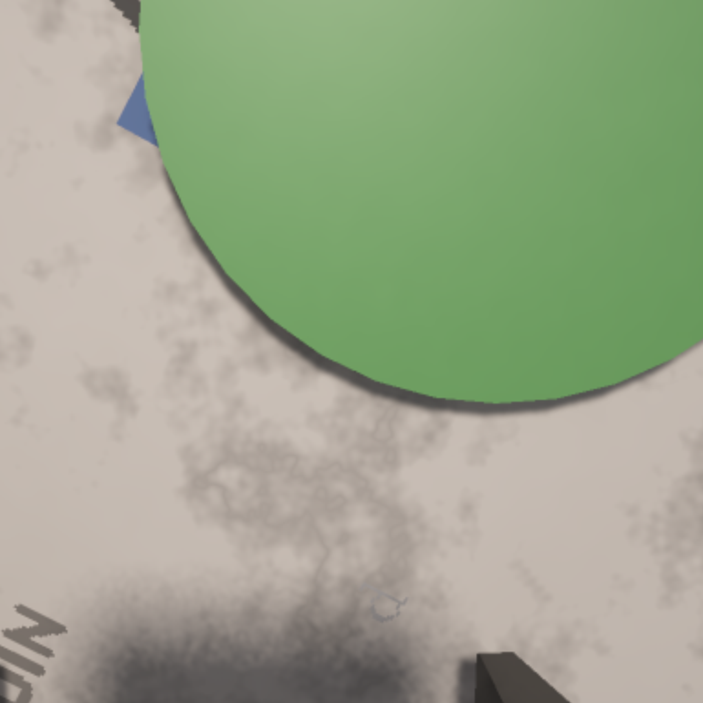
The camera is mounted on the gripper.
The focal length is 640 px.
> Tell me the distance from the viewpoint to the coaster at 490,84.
About 8.8 cm
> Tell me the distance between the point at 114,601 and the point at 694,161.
About 10.6 cm
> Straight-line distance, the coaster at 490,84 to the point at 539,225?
About 2.0 cm
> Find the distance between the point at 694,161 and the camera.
About 9.2 cm
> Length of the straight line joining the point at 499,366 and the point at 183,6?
About 6.6 cm
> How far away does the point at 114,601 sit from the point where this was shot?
About 9.7 cm
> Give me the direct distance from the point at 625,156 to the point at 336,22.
About 4.4 cm
